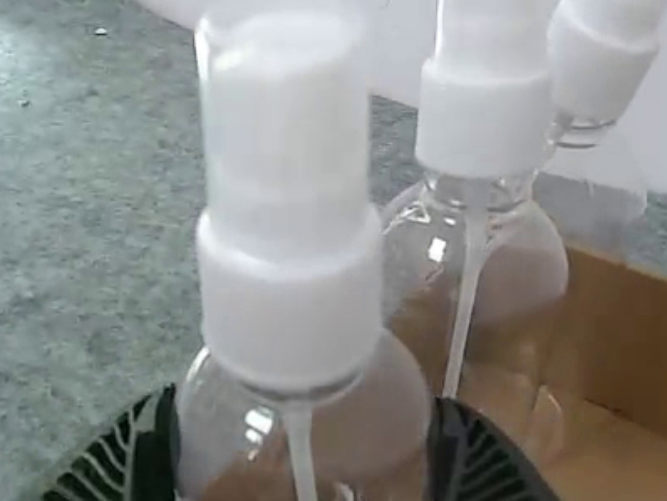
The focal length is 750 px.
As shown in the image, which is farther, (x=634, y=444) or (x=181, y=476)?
(x=634, y=444)

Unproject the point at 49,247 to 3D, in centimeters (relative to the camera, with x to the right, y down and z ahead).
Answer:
(-11.6, -0.1, 30.4)

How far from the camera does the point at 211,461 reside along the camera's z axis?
0.11 meters

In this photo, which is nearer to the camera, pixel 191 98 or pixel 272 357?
pixel 272 357

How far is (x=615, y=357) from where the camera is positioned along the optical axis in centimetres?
23.3

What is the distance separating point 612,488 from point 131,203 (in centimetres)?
22.4

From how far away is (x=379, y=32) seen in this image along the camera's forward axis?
426mm

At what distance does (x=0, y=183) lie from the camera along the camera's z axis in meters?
0.34

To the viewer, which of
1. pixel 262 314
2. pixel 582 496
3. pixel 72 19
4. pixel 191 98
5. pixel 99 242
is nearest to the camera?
pixel 262 314

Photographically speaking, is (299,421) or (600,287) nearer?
(299,421)

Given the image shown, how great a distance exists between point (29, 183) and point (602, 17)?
27.0 centimetres

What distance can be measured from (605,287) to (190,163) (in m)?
0.21

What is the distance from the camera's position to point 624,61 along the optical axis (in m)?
0.16

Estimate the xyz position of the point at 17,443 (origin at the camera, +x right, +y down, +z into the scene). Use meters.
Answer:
(-0.094, 0.058, 0.222)

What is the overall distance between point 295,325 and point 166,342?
6.80 inches

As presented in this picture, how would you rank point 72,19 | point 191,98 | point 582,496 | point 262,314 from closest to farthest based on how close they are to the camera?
point 262,314
point 582,496
point 191,98
point 72,19

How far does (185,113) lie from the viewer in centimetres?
41.4

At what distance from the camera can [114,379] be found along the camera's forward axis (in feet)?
0.81

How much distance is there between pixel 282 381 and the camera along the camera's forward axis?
0.336 ft

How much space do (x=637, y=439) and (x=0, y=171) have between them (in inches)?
11.47

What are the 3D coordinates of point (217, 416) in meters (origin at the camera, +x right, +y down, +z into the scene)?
(-0.017, 0.025, 0.111)

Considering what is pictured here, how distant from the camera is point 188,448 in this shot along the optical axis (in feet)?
0.38
